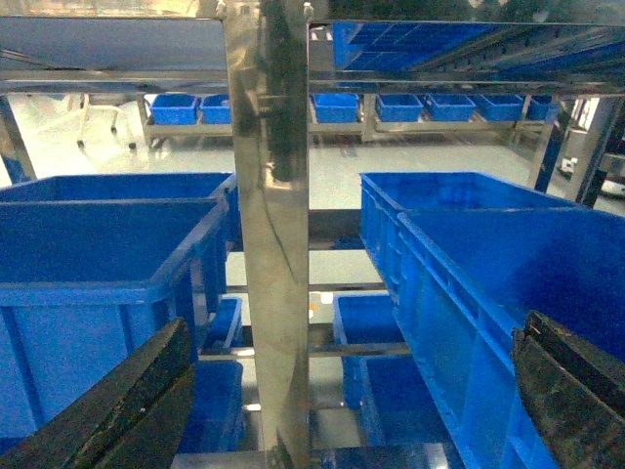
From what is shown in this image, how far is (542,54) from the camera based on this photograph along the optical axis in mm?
356

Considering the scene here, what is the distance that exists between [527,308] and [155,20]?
2.185 ft

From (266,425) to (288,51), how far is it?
283 mm

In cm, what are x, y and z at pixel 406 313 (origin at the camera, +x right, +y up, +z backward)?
(12.4, -10.2, -57.6)

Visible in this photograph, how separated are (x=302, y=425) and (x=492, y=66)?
44.8cm

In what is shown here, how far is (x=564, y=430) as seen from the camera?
0.082m

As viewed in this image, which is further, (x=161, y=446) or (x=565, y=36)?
(x=565, y=36)

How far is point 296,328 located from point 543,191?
100.8cm

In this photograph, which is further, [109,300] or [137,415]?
[109,300]

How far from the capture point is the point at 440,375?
1.473 ft

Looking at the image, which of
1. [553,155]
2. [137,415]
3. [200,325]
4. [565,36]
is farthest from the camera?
[553,155]

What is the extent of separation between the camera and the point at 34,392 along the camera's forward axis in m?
0.374

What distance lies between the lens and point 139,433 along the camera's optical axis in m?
0.079

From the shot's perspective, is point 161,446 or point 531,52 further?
point 531,52

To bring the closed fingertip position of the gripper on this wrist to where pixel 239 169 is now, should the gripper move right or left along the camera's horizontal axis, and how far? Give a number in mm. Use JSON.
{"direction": "left", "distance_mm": 51}

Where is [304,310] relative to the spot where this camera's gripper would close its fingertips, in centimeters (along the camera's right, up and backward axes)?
(-1.9, -2.0, -14.7)

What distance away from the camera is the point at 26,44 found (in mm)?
276

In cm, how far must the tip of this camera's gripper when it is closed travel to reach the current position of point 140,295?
28.7

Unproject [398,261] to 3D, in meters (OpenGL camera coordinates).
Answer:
(0.127, -0.030, -0.648)

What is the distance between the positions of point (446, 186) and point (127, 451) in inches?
42.06

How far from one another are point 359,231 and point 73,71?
739 mm

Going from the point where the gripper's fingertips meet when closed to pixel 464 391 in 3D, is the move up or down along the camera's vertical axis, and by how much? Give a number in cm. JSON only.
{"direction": "down", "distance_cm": 12.1}

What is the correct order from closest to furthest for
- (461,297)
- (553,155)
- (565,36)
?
1. (565,36)
2. (461,297)
3. (553,155)

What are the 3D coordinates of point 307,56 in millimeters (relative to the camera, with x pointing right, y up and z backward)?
(-7, 88, -185)

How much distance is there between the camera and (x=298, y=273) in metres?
0.234

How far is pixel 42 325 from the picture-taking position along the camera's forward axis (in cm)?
34.9

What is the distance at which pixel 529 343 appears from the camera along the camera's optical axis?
0.309 ft
